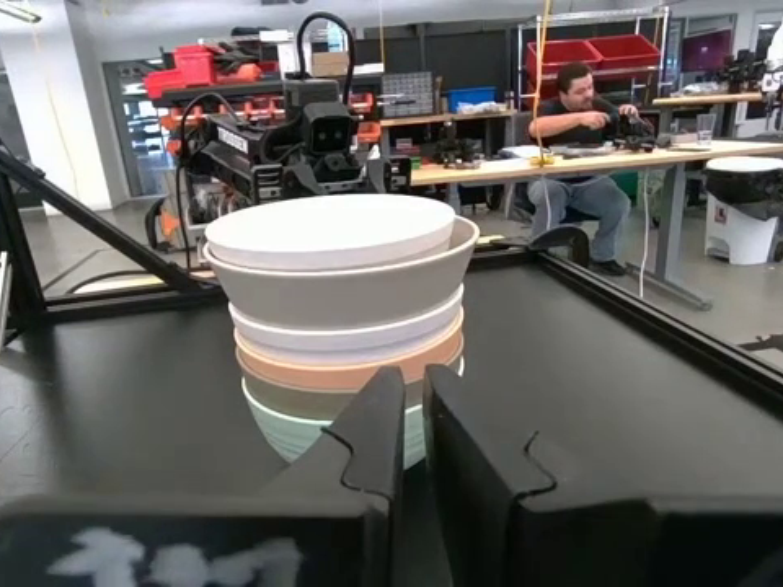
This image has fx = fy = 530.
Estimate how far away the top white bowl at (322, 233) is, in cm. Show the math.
True size ≈ 13.4 cm
Edge pixels: (208, 240), (452, 225)
Size in pixels = sqrt((452 - 208)^2 + (240 - 225)^2) = 244 px
Distance from the camera = focal length * true size / size in pixels = 530 * 13.4 / 244 = 29.1 cm
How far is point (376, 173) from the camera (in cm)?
55.3
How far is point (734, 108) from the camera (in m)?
3.392
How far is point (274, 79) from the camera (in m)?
2.216
